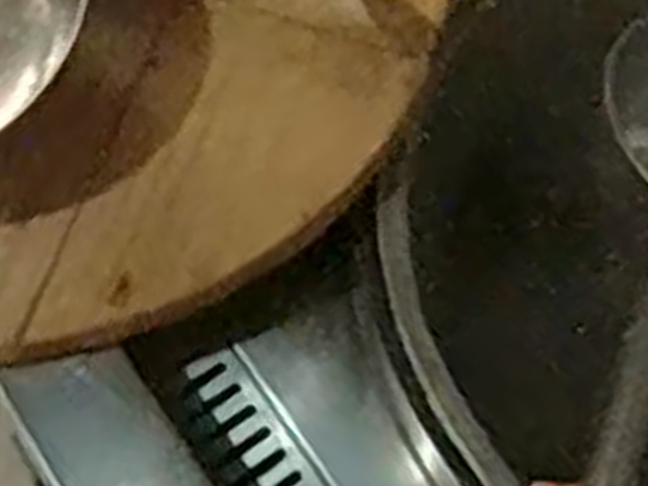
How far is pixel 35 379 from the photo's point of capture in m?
0.712

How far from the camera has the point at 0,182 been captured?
70.6 cm

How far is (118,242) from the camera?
69.1 cm

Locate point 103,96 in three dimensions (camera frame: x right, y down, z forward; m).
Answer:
(-0.127, -0.084, 0.731)

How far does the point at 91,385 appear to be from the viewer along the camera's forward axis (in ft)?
2.382

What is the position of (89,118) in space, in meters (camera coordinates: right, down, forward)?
(-0.133, -0.070, 0.724)

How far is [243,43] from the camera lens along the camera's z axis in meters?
0.749

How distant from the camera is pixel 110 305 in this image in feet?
2.224

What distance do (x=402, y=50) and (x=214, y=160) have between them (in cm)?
13.3

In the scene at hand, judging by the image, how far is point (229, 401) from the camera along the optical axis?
747 mm

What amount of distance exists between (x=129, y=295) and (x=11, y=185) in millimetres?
94

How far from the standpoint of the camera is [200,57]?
743mm

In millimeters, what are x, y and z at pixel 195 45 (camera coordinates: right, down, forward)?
(-75, -116, 745)

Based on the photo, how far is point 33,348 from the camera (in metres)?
0.670
